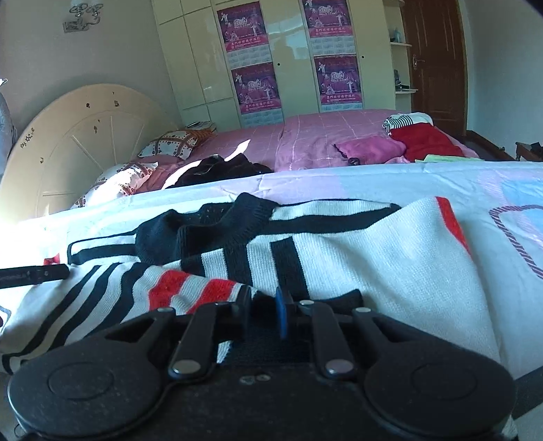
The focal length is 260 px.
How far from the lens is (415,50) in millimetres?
2051

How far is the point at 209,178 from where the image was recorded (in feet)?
2.677

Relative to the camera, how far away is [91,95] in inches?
44.57

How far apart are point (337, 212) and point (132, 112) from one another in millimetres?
1843

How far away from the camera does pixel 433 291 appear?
0.419ft

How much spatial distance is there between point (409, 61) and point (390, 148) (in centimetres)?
218.3

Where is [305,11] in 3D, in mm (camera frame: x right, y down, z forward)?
(305, -1803, 1684)

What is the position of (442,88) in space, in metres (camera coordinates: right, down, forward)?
(1.976, -1.550, 2.228)

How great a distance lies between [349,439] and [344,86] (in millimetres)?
2464

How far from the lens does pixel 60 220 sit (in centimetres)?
38.6

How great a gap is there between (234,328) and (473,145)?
324.0cm

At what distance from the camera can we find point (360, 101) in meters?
2.116

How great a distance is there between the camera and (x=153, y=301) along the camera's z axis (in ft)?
0.513

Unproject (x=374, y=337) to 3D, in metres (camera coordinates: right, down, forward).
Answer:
(0.031, 0.035, 0.068)

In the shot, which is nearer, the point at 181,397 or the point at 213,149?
the point at 181,397

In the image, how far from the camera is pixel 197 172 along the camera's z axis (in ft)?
2.874

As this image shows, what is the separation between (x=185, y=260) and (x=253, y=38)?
234.1 centimetres

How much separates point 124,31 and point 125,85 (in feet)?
1.690

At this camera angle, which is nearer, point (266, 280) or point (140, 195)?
point (266, 280)

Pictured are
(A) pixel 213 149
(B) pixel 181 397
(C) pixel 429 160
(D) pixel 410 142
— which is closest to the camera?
(B) pixel 181 397

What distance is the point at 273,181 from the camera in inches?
12.35

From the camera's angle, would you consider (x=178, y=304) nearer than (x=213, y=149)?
Yes

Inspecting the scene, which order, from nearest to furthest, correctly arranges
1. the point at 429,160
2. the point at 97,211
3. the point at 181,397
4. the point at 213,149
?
the point at 181,397 < the point at 97,211 < the point at 429,160 < the point at 213,149
